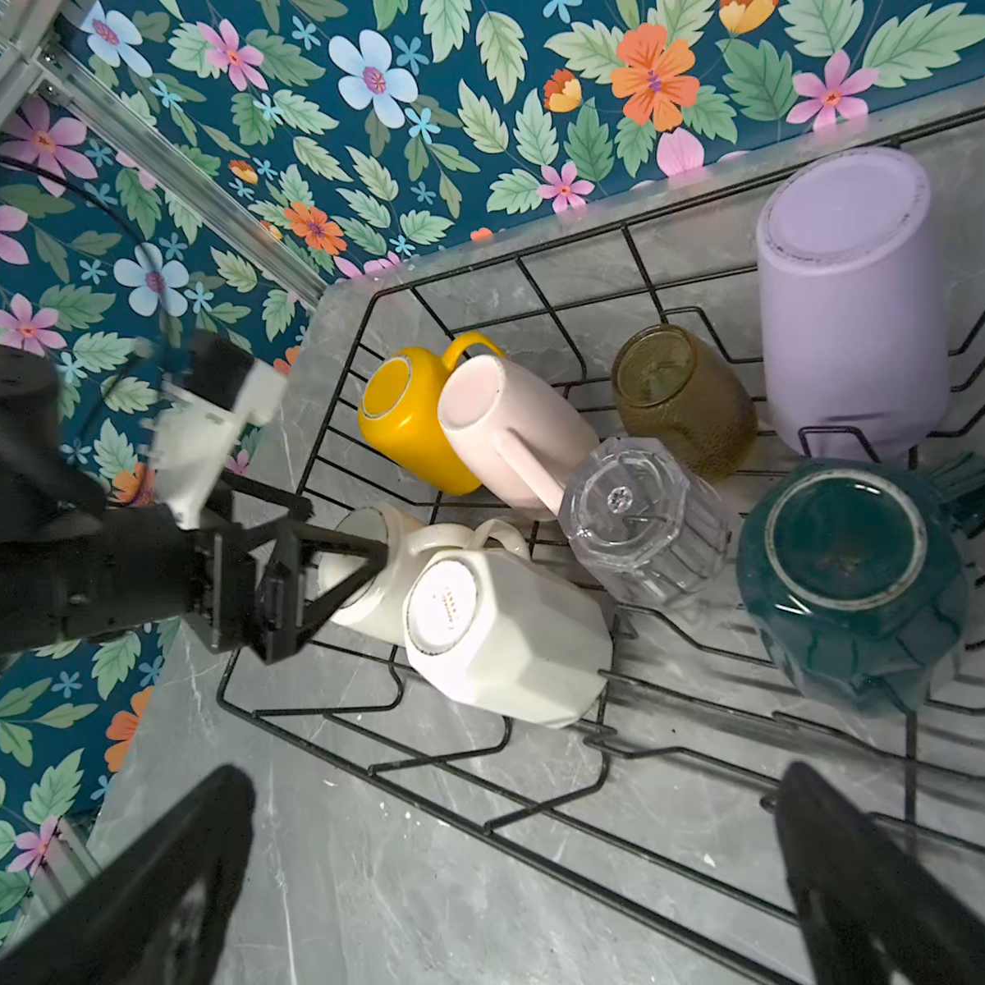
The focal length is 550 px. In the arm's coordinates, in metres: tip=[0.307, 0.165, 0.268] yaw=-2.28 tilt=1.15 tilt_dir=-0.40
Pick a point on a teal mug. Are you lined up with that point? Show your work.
Teal mug: at (856, 586)
Going straight down, the gripper lands at: (799, 837)
Offset right in the picture ~ 0.060 m
Offset up in the picture ~ 0.058 m
Picture right, in the arm's axes = (cos(yaw), sin(yaw)) = (cos(-2.28), sin(-2.28)) = (-0.651, -0.759)
Picture up, in the arm's axes = (-sin(yaw), cos(yaw)) = (0.759, -0.651)
Move = offset right * picture right + offset up * picture up = 0.060 * (-0.651, -0.759) + 0.058 * (0.759, -0.651) = (0.005, -0.083) m
Goal = tip + move = (0.307, 0.165) + (0.005, -0.083) = (0.312, 0.082) m
Distance to move = sqrt(0.005**2 + (-0.083)**2) = 0.083 m
Lined up (within 0.02 m)? 0.083 >= 0.02, so no
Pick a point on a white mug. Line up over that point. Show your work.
White mug: at (506, 634)
Going straight down, the gripper lands at: (799, 837)
Offset right in the picture ~ -0.093 m
Offset up in the picture ~ 0.081 m
Picture right, in the arm's axes = (cos(yaw), sin(yaw)) = (cos(-2.28), sin(-2.28)) = (-0.651, -0.759)
Picture up, in the arm's axes = (-sin(yaw), cos(yaw)) = (0.759, -0.651)
Move = offset right * picture right + offset up * picture up = -0.093 * (-0.651, -0.759) + 0.081 * (0.759, -0.651) = (0.122, 0.018) m
Goal = tip + move = (0.307, 0.165) + (0.122, 0.018) = (0.429, 0.183) m
Distance to move = sqrt(0.122**2 + 0.018**2) = 0.123 m
Lined up before the move (within 0.02 m)? 0.123 >= 0.02, so no
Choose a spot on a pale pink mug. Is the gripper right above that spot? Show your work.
Pale pink mug: at (522, 439)
Going straight down, the gripper lands at: (799, 837)
Offset right in the picture ~ -0.078 m
Offset up in the picture ~ 0.187 m
Picture right, in the arm's axes = (cos(yaw), sin(yaw)) = (cos(-2.28), sin(-2.28)) = (-0.651, -0.759)
Picture up, in the arm's axes = (-sin(yaw), cos(yaw)) = (0.759, -0.651)
Move = offset right * picture right + offset up * picture up = -0.078 * (-0.651, -0.759) + 0.187 * (0.759, -0.651) = (0.193, -0.063) m
Goal = tip + move = (0.307, 0.165) + (0.193, -0.063) = (0.500, 0.102) m
Distance to move = sqrt(0.193**2 + (-0.063)**2) = 0.203 m
Lined up (within 0.02 m)? 0.203 >= 0.02, so no
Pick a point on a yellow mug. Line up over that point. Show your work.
Yellow mug: at (401, 428)
Going straight down, the gripper lands at: (799, 837)
Offset right in the picture ~ -0.170 m
Offset up in the picture ~ 0.231 m
Picture right, in the arm's axes = (cos(yaw), sin(yaw)) = (cos(-2.28), sin(-2.28)) = (-0.651, -0.759)
Picture up, in the arm's axes = (-sin(yaw), cos(yaw)) = (0.759, -0.651)
Move = offset right * picture right + offset up * picture up = -0.170 * (-0.651, -0.759) + 0.231 * (0.759, -0.651) = (0.286, -0.021) m
Goal = tip + move = (0.307, 0.165) + (0.286, -0.021) = (0.593, 0.144) m
Distance to move = sqrt(0.286**2 + (-0.021)**2) = 0.287 m
Lined up before the move (within 0.02 m)? 0.287 >= 0.02, so no
